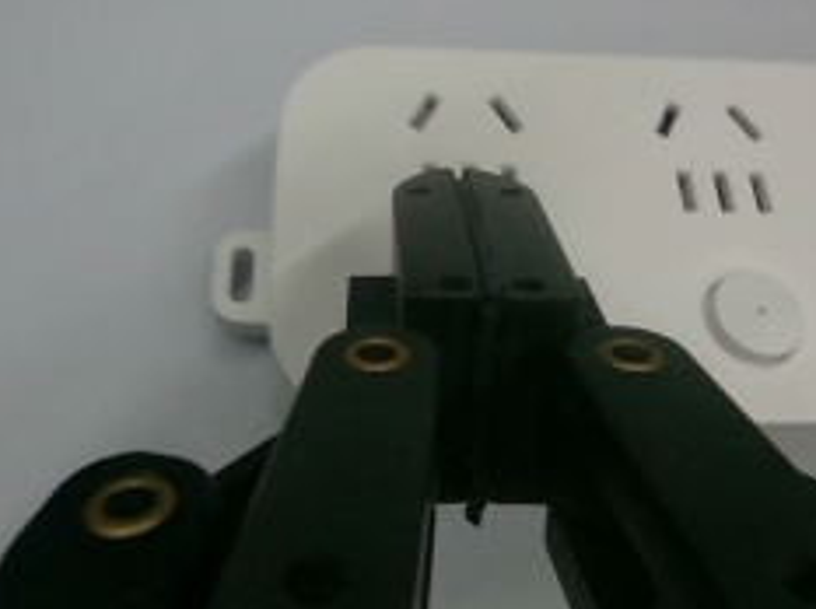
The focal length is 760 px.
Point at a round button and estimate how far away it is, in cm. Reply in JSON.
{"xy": [754, 316], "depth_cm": 11.6}
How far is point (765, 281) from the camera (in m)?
0.119
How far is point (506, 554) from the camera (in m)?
0.126
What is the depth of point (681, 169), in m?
0.128
